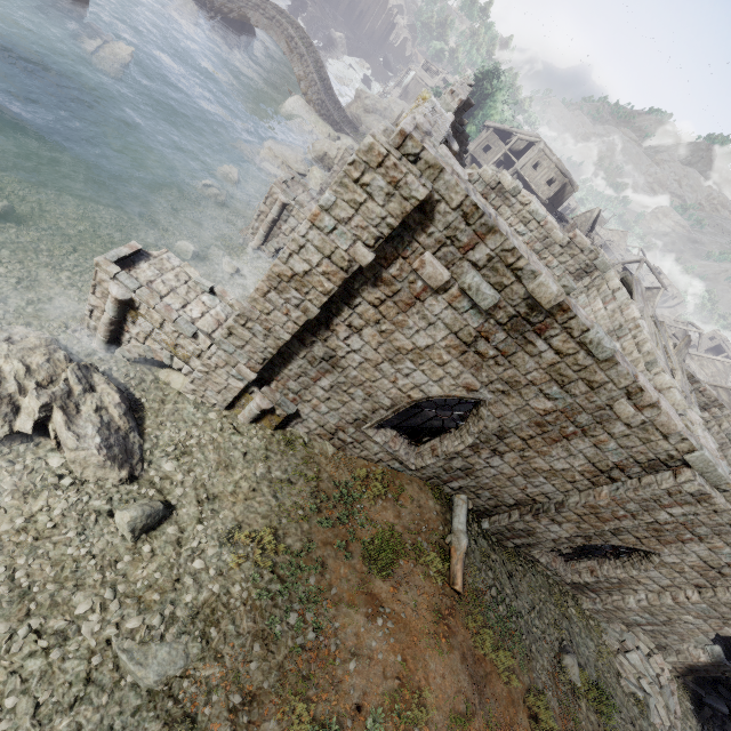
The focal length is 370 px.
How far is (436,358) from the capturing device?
26.8 ft

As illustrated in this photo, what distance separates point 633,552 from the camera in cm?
1134

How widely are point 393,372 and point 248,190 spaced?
18325mm

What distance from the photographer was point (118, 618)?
270 inches

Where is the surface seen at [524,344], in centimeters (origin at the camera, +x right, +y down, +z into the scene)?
(324, -43, 743)

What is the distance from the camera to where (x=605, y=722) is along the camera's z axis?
9875 millimetres

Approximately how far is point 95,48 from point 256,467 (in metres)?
25.5

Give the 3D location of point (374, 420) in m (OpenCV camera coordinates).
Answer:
(0.23, 1.50, 9.88)

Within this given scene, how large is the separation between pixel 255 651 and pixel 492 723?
5.15 metres

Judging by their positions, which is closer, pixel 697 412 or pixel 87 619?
pixel 87 619

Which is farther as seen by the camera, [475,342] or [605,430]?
[605,430]

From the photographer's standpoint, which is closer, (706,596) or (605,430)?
(605,430)

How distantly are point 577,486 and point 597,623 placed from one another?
751cm

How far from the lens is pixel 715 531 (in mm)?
9305

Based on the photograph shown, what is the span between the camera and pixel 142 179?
17.4 metres

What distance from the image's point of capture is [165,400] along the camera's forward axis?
34.3 ft

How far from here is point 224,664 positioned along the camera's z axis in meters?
6.93

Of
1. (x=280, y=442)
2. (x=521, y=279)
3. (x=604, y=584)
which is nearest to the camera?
(x=521, y=279)

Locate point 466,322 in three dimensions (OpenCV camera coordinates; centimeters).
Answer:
(207, -88, 748)

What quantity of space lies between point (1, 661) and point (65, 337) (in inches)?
302

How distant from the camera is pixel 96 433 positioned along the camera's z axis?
830 cm

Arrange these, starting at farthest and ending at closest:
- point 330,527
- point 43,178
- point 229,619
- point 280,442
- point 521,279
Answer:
point 43,178, point 280,442, point 330,527, point 229,619, point 521,279

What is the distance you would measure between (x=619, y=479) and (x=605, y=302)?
793cm
